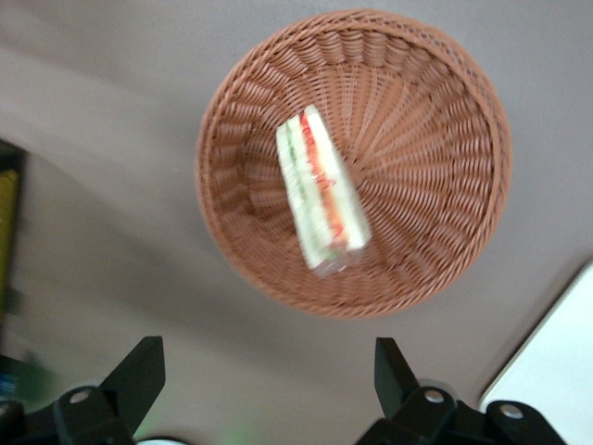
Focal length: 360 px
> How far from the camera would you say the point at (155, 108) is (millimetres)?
385 millimetres
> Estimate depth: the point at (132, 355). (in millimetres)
128 millimetres
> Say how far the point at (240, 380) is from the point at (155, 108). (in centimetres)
37.4 centimetres
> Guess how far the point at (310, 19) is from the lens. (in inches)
11.5 inches
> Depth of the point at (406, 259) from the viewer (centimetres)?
39.7 centimetres
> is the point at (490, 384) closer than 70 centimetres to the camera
Yep
